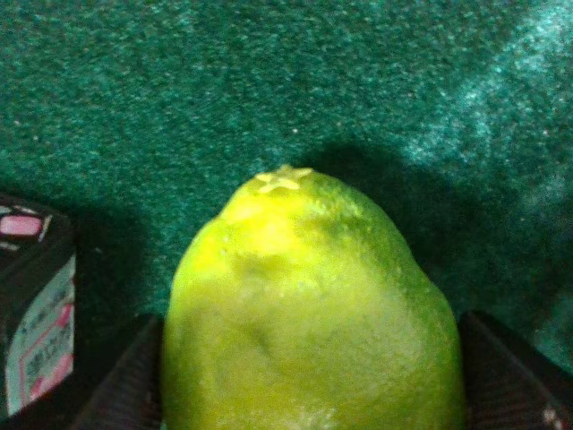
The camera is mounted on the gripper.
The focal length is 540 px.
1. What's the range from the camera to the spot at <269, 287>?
approximately 9.1 cm
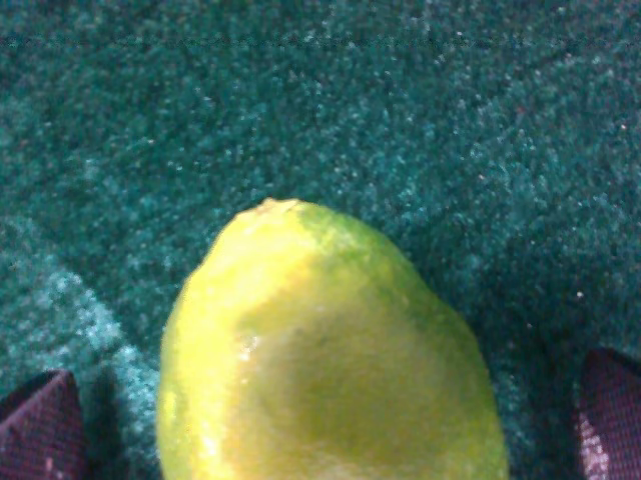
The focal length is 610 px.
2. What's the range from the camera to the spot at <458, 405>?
approximately 9.5 cm
